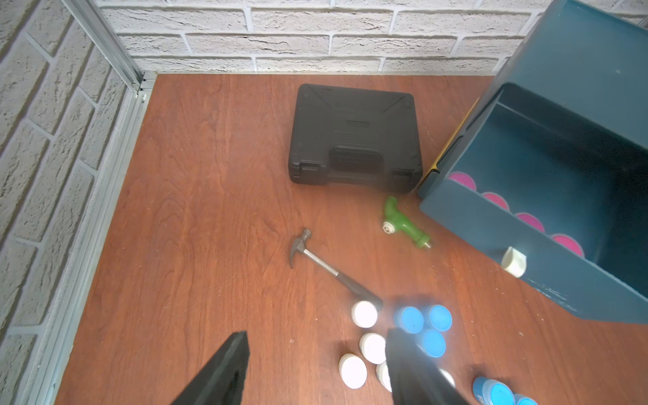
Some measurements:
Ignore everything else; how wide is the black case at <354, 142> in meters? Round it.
0.23 m
